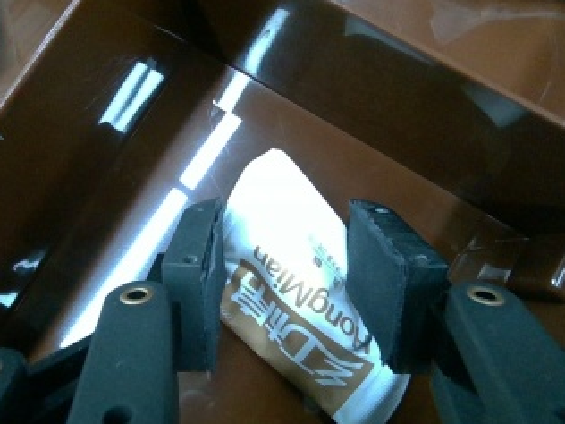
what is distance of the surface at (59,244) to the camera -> About 11.0 cm from the camera.
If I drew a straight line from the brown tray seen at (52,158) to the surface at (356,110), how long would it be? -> Approximately 7.7 cm.
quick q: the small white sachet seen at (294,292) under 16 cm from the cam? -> Yes.
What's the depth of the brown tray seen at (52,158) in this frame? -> 8.8 cm, roughly.
